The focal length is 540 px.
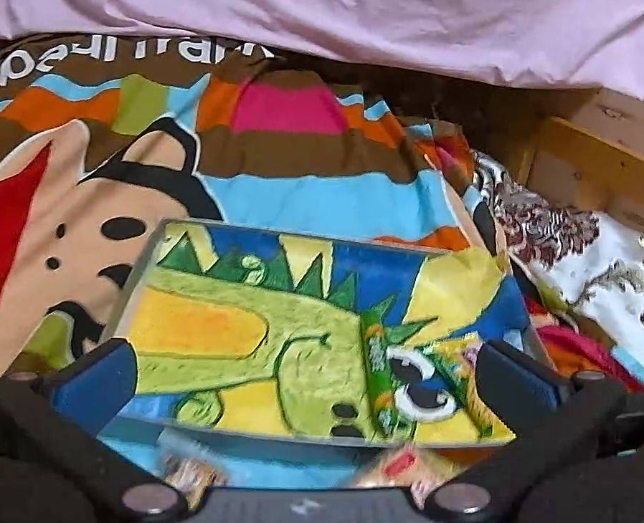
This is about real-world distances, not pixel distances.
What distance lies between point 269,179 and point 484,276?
10.24 inches

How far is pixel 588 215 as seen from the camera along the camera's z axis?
1.944ft

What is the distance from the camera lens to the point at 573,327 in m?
0.467

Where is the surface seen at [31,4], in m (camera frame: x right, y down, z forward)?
(-0.448, -0.387, 0.659)

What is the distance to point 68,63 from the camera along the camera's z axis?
0.589 metres

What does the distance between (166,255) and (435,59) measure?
0.460 meters

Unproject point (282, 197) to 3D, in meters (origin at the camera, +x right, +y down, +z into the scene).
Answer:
(-0.044, -0.071, 0.589)

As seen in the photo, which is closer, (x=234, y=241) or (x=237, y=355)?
(x=237, y=355)

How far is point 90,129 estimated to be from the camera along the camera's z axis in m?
0.527

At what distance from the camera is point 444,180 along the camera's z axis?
0.652 metres

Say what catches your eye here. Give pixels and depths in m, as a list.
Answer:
- green stick (377, 381): 0.408 m
- dinosaur tray (232, 334): 0.447 m

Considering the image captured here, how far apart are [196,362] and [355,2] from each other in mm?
534

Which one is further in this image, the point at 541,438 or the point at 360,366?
the point at 360,366

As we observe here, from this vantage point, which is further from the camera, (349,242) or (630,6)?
(630,6)

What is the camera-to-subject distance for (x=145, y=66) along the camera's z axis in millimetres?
619

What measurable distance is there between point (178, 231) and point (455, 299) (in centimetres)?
28.8

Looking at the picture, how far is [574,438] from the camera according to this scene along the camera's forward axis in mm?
73

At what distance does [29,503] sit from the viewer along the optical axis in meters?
0.055
